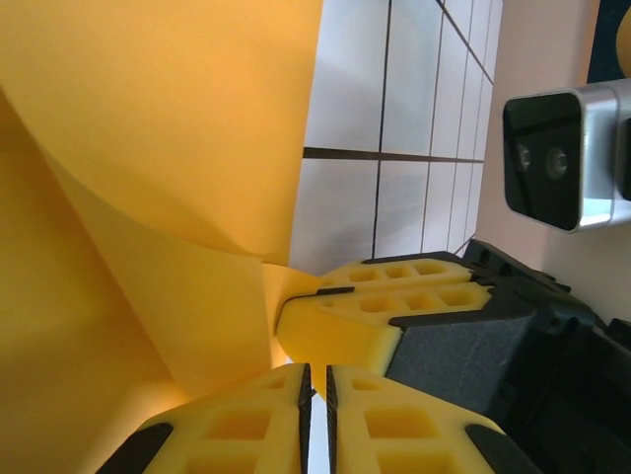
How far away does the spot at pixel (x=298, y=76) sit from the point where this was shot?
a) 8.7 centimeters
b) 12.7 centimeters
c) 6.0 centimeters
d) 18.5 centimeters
b
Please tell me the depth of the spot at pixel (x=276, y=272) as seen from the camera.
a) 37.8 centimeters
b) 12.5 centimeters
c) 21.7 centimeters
b
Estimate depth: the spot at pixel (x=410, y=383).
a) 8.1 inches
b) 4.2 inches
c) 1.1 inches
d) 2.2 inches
b
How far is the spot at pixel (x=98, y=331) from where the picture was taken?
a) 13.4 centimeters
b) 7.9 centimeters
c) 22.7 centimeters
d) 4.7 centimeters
b
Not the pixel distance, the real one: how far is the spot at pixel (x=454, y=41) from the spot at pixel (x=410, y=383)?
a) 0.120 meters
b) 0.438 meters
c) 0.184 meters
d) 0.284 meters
d
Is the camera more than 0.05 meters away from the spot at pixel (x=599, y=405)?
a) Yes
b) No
a
